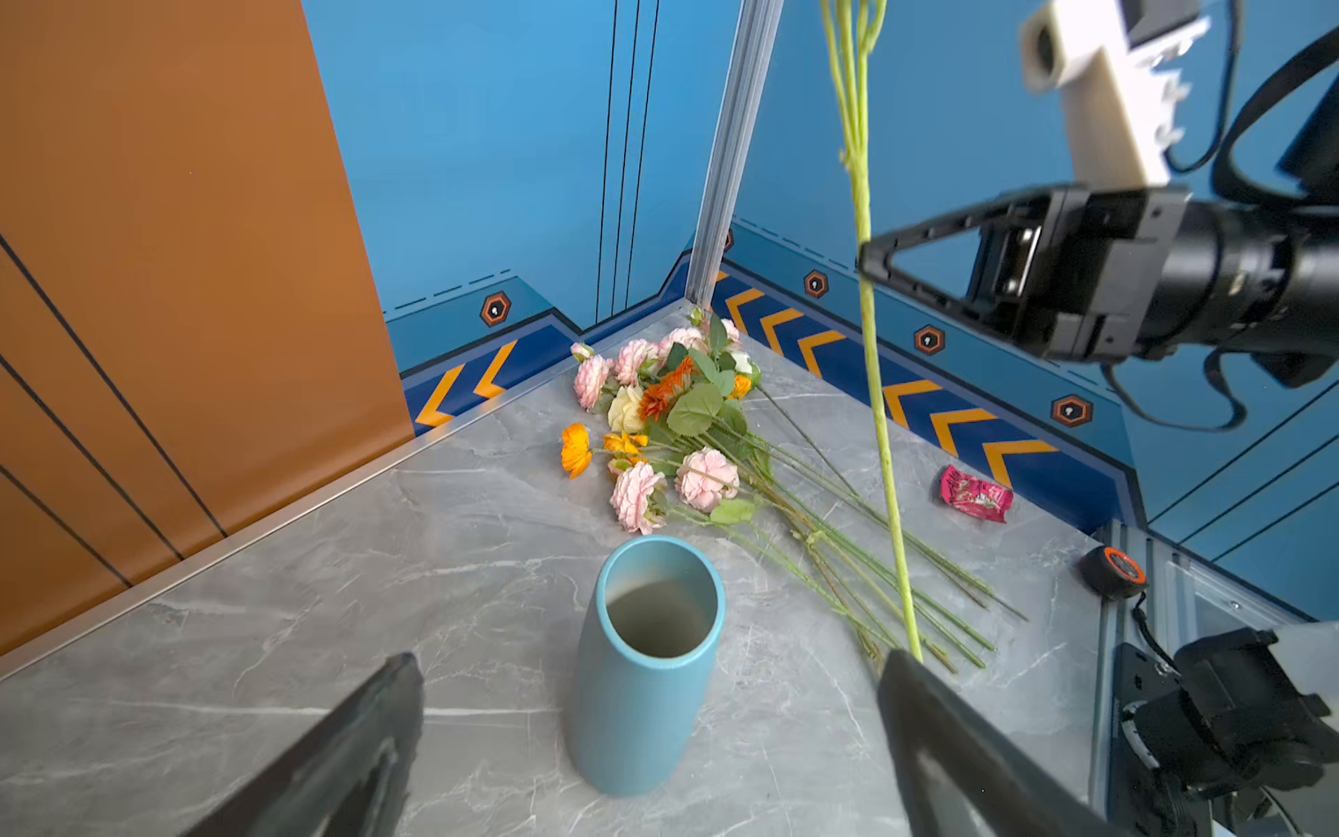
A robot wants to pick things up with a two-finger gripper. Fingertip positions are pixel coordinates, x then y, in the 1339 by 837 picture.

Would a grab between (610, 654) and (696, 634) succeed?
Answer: No

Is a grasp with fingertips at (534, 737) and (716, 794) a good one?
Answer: No

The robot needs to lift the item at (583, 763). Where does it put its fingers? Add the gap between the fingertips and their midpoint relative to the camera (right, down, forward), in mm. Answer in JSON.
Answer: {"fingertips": [[578, 603], [729, 661]], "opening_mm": 90, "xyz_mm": [0, 117, 265]}

